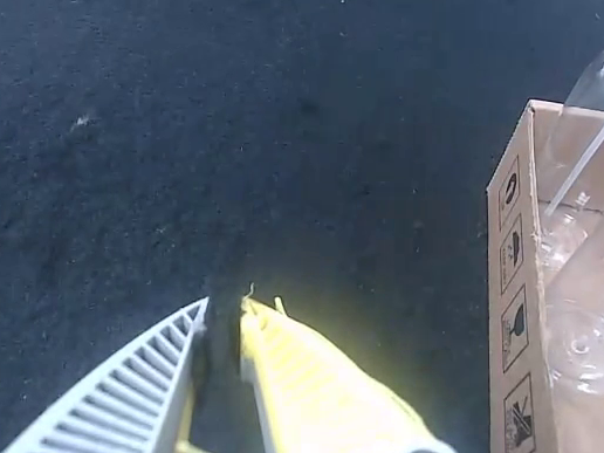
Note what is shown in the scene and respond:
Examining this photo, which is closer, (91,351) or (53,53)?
(91,351)

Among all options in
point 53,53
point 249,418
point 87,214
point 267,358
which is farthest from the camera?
point 53,53

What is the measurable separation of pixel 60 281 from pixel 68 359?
3.3 centimetres

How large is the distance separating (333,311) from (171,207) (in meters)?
0.08

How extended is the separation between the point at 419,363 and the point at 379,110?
13.3cm

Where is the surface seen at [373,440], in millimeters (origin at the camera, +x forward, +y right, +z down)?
(83, 11, 33)

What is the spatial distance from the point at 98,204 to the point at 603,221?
0.725 ft

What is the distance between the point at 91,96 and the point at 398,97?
160 millimetres

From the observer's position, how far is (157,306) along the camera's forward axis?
0.670 feet

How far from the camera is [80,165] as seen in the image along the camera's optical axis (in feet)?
0.79

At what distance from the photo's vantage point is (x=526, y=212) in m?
0.19

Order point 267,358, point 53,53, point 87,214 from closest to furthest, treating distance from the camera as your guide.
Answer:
1. point 267,358
2. point 87,214
3. point 53,53

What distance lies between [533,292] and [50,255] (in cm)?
17.9

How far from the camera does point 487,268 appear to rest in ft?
0.74

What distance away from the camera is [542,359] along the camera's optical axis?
15.0 centimetres

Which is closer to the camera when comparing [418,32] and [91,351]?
[91,351]

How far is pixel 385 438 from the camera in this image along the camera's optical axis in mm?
84

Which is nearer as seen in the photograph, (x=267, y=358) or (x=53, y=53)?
(x=267, y=358)

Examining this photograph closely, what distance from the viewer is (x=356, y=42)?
307 mm

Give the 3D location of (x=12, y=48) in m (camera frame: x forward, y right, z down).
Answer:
(0.293, -0.165, -0.101)

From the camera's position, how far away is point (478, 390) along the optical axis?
0.642 feet

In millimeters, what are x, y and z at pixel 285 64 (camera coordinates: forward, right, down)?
(292, -9, -89)

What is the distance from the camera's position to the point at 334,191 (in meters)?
0.24
